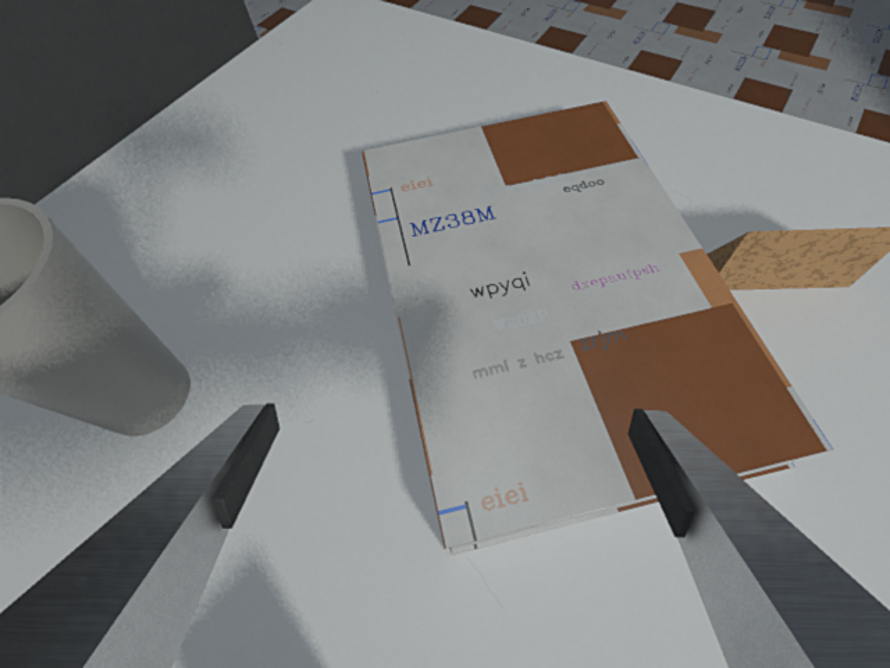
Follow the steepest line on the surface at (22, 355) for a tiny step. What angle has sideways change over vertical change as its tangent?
Roughly 5°.

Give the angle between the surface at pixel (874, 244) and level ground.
Roughly 90°.

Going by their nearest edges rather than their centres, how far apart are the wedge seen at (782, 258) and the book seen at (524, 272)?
Roughly 1 centimeter.

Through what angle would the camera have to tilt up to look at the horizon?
Roughly 60°.

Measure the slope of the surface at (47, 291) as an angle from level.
Roughly 85°.

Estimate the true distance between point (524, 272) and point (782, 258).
Roughly 13 centimeters.

